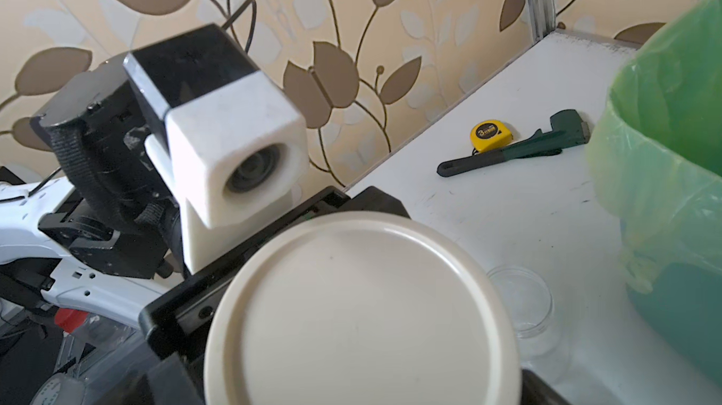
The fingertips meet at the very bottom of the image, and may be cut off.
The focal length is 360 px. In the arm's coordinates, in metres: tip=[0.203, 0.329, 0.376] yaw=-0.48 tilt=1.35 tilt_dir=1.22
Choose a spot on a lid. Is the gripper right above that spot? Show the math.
Lid: at (357, 361)
Going straight down, the gripper lands at: (327, 392)
Error right in the picture ≈ 0.010 m
Error up in the picture ≈ 0.004 m
Picture right, in the arm's axes = (cos(yaw), sin(yaw)) = (cos(-0.48), sin(-0.48)) = (0.887, -0.462)
Picture up, in the arm's axes = (-sin(yaw), cos(yaw)) = (0.462, 0.887)
Move = error right * picture right + error up * picture up = 0.010 * (0.887, -0.462) + 0.004 * (0.462, 0.887) = (0.011, -0.001) m
Target = tip + move = (0.203, 0.329) + (0.011, -0.001) = (0.214, 0.328) m
Length of the move = sqrt(0.011^2 + (-0.001)^2) = 0.011 m
Lined up (within 0.02 m)? 0.011 < 0.02, so yes
